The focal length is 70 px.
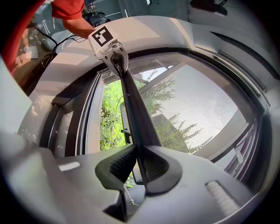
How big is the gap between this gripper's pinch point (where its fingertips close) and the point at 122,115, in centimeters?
50.4

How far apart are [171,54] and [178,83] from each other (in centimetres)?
22.9

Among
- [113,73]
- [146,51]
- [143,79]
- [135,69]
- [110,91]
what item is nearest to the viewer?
[113,73]

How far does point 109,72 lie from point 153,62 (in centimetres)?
32.9

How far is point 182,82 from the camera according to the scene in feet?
1.382

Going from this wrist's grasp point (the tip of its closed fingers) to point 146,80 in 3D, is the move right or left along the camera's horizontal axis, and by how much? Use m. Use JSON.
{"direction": "right", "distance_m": 0.064}

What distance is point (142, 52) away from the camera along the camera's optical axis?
1.170ft

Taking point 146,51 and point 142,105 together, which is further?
point 146,51

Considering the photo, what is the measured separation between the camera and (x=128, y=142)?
448mm

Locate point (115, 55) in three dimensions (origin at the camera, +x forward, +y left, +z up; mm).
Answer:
(202, 94, 222)

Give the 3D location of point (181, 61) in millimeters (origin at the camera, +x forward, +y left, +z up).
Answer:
(437, -367, 442)

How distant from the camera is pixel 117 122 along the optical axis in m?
0.627

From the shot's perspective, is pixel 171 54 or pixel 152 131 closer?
pixel 152 131

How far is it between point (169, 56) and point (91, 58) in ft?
1.820

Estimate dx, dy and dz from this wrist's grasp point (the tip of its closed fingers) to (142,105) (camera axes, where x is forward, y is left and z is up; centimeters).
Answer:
(2.7, -1.2, 6.8)

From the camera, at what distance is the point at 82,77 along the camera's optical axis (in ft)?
1.177

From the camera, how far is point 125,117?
581 millimetres

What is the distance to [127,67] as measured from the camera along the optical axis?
0.784ft

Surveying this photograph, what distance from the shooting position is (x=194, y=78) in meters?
0.371

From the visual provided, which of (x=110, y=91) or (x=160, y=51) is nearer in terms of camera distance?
(x=160, y=51)

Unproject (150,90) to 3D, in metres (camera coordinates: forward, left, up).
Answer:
(0.560, -0.100, 0.194)

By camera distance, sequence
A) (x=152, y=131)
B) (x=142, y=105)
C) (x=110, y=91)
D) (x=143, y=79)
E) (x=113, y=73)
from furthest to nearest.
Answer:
(x=110, y=91) > (x=143, y=79) > (x=113, y=73) > (x=142, y=105) > (x=152, y=131)

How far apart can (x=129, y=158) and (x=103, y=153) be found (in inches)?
1.42

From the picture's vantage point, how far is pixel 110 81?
478mm

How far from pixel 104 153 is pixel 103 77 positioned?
1.691 ft

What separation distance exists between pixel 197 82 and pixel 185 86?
99 millimetres
